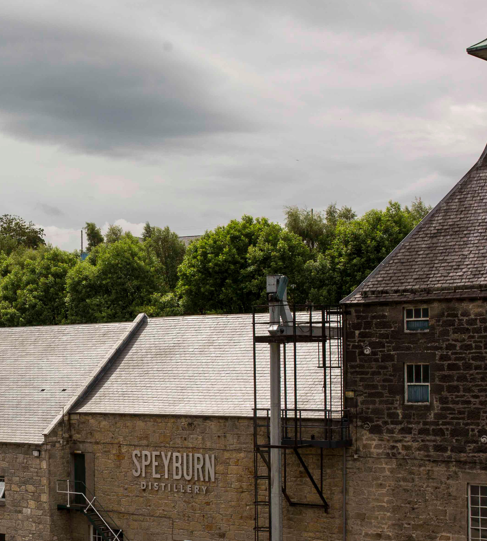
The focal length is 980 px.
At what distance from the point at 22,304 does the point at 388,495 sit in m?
39.1

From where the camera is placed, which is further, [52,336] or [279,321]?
[52,336]

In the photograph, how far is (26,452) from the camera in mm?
31022

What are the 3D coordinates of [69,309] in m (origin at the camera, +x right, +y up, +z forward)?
(-10.37, -2.36, 58.25)

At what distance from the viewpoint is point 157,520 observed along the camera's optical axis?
29.2m

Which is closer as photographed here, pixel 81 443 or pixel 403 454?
pixel 403 454

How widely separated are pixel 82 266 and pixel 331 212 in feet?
64.7

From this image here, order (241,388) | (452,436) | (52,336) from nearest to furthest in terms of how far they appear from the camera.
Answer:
(452,436) → (241,388) → (52,336)

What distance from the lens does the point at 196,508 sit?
28299 millimetres

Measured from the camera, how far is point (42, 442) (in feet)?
101

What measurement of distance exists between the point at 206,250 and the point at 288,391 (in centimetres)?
2628

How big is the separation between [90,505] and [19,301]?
103 feet

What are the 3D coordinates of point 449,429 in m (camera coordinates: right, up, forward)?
(5.15, -3.99, 24.13)

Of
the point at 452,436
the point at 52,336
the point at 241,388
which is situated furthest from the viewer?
the point at 52,336

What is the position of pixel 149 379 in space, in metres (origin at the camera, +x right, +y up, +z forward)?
(-3.07, -3.57, 31.62)

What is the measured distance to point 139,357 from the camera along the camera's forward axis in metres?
33.4

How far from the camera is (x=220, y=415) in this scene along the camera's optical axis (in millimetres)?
27923

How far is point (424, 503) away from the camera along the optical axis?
957 inches

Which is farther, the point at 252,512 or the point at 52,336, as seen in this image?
the point at 52,336

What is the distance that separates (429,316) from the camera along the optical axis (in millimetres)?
24797

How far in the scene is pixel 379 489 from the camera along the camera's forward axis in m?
25.0

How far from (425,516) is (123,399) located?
438 inches

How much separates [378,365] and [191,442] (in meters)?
6.50
